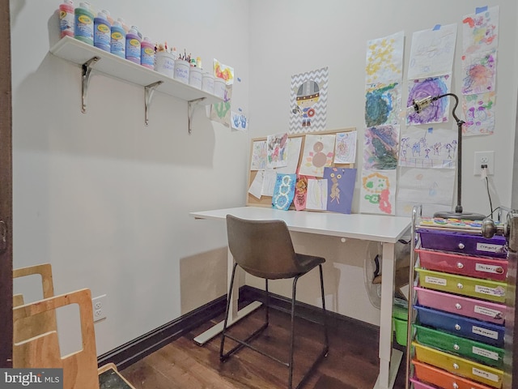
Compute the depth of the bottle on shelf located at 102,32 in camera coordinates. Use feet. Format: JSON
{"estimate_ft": 4.2}
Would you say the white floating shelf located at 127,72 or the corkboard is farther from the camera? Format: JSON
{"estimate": "corkboard"}
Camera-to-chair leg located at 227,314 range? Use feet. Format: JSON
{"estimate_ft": 5.1}
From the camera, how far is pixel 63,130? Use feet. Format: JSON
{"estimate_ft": 4.4}
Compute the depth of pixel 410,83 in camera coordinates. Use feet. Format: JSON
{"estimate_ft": 5.4}
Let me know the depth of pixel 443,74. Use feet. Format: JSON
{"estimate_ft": 5.1}
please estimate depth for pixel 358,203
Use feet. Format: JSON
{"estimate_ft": 5.9}
